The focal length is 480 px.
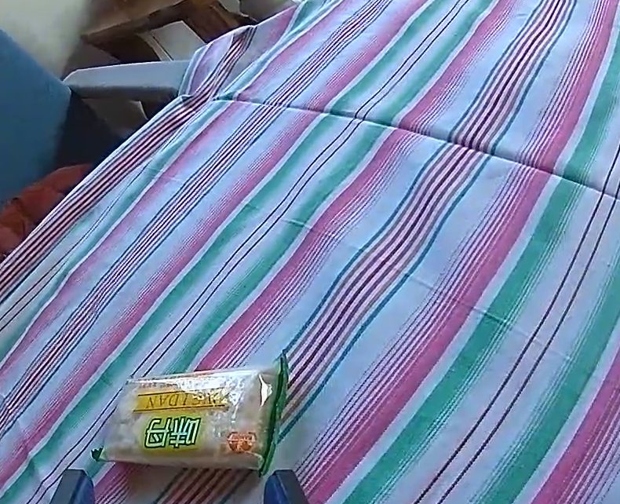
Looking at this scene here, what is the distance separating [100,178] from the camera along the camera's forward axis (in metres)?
0.449

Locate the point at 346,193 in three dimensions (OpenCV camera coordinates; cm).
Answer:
(2.3, -3.6, 29.7)

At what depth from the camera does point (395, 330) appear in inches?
8.76

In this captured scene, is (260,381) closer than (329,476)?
No

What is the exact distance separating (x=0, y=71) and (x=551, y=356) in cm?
94.0

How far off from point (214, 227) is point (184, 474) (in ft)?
0.563

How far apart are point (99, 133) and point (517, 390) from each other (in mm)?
878

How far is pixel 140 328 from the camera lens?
0.297 metres

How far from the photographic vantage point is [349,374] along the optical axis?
0.216 m

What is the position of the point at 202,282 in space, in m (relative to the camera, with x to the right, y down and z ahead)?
(-0.068, 0.019, 0.299)

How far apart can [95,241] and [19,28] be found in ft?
3.076

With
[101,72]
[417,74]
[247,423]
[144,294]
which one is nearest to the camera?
[247,423]

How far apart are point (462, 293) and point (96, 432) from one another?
0.223 meters

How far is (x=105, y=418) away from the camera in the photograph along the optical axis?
0.850ft

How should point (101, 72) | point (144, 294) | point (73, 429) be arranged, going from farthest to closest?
point (101, 72)
point (144, 294)
point (73, 429)

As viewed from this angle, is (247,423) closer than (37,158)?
Yes

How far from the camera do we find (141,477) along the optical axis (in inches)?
8.77

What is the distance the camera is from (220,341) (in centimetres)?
26.2

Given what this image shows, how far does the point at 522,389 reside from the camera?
18.0 cm

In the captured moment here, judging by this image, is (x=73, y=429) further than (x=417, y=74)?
No

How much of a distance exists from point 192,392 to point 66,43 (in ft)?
3.768

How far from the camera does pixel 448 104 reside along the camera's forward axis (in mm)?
312

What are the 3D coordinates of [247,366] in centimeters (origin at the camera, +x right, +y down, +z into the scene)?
(-3.2, 5.9, 24.5)
